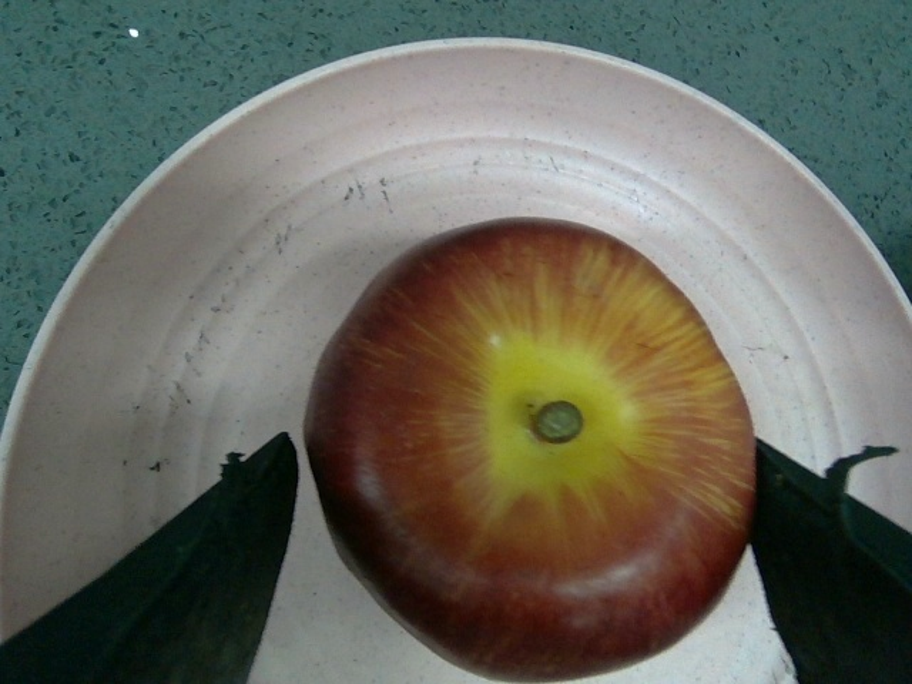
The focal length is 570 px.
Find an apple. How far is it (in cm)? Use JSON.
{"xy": [530, 431], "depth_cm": 8.0}
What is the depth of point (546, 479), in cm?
7.8
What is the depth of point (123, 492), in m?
0.127
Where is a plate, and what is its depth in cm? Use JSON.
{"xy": [185, 334], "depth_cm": 13.5}
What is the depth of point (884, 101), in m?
0.203
